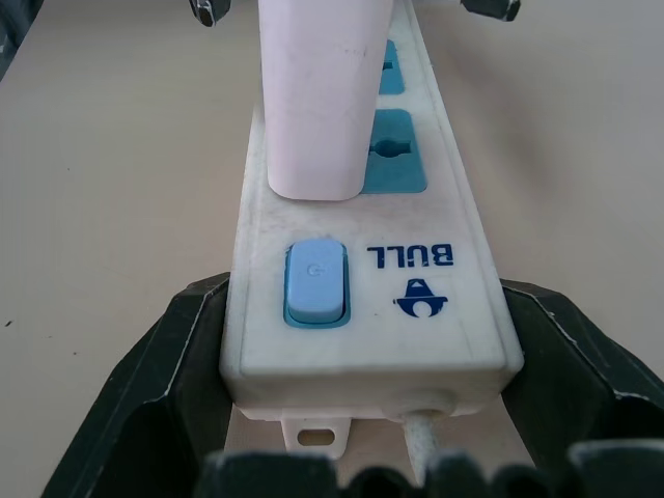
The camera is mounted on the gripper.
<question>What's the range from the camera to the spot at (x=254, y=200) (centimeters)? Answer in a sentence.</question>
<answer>The depth is 9 cm.</answer>
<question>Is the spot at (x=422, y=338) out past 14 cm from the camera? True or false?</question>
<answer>False</answer>
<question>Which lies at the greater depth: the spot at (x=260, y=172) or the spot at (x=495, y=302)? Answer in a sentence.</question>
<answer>My answer is the spot at (x=260, y=172).</answer>
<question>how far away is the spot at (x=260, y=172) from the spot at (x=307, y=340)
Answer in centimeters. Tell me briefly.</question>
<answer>About 5 cm, straight-line.</answer>
